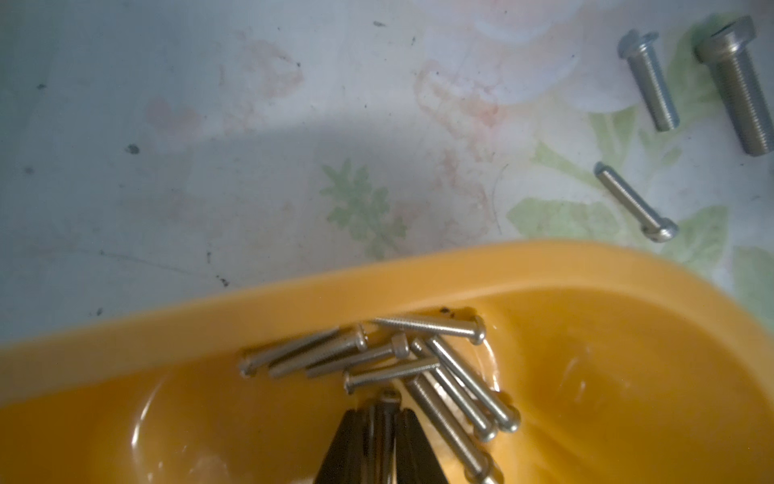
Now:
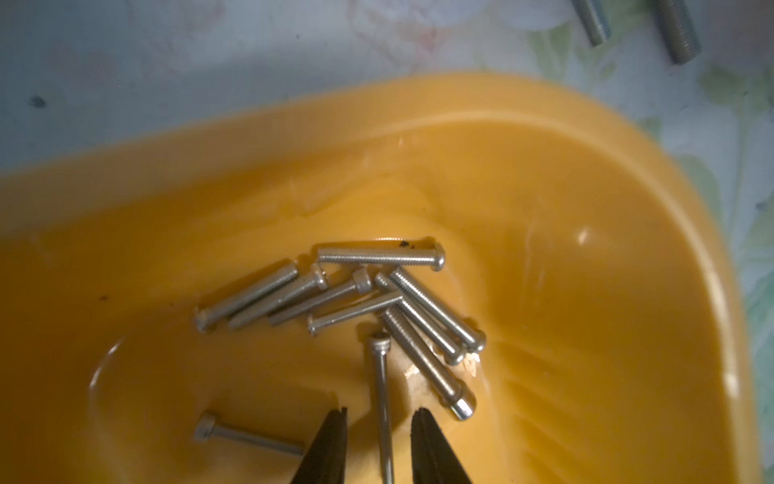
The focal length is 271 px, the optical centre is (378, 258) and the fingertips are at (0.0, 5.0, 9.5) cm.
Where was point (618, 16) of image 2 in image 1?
[687, 104]
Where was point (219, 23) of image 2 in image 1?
[296, 91]
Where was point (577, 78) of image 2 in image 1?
[638, 161]
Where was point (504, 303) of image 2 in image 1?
[541, 386]
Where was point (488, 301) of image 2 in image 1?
[525, 380]
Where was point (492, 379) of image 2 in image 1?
[521, 459]
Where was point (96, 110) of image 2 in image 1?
[178, 160]
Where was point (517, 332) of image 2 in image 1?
[552, 419]
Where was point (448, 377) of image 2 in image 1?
[474, 452]
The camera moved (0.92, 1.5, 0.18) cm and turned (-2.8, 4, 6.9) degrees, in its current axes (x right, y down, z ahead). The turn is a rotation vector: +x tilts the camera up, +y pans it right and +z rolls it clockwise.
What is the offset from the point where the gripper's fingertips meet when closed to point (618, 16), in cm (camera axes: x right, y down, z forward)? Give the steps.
Same point in image 1: (687, 104)
Lens distortion: small, but non-square pixels can throw off triangulation
Depth by eye ≈ 10.8 cm
Right of the camera ≈ 9.5 cm
Down from the camera ≈ -9.0 cm
Offset = (right, down, depth) - fingertips = (9.5, -9.0, 10.8) - (0.0, 5.0, 9.5) = (9.5, -14.0, 1.3) cm
Would closing now pinch that exact spot? no
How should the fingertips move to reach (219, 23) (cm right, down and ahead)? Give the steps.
Same point in image 1: (296, 91)
Lens distortion: small
Corrected for the turn = (296, 91) rotated by (2.8, -4, -6.9) degrees = (250, 80)
Shift in y = 80 - 23 = 57 px
Pixels from centre = 80 - 258 = -178 px
Depth = (focal length * move down - pixels from centre * move ahead) / shift = (271 * 1.5 - (-178) * 0.18) / 57 = (406.5 - (-32.04)) / 57 = 438.54 / 57 = 7.7 cm
Right of the camera ≈ -4.5 cm
Down from the camera ≈ -6.2 cm
Offset = (right, down, depth) - fingertips = (-4.5, -6.2, 7.7) - (0.0, 5.0, 9.5) = (-4.5, -11.2, -1.8) cm
Would closing now pinch that exact spot? no
